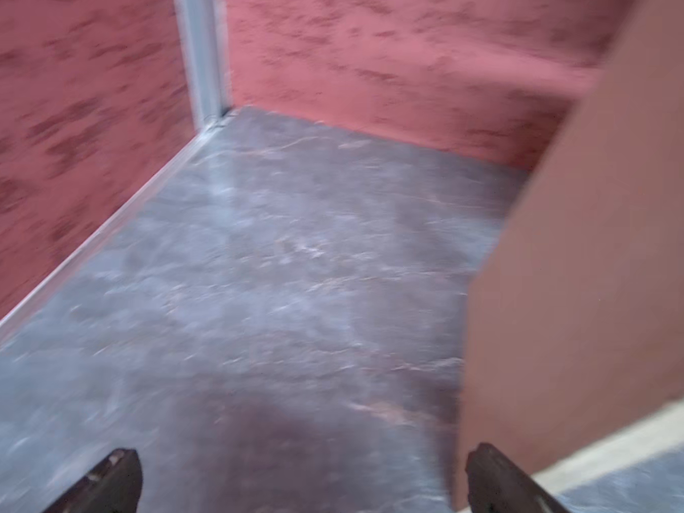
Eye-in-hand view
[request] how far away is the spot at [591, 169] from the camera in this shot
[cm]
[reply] Approximately 15.1 cm
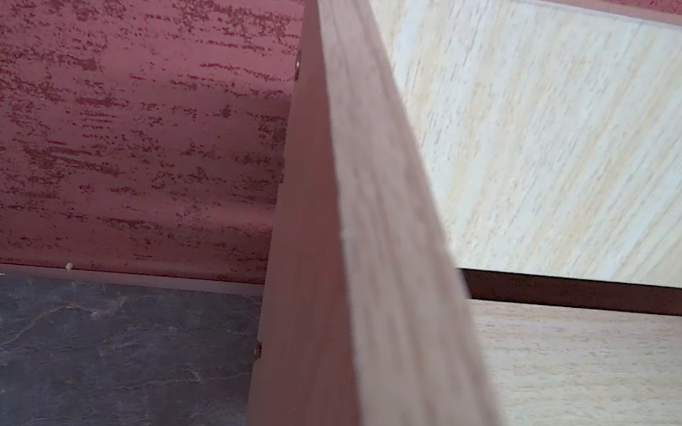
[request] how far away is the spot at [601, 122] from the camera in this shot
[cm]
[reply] Approximately 14.2 cm
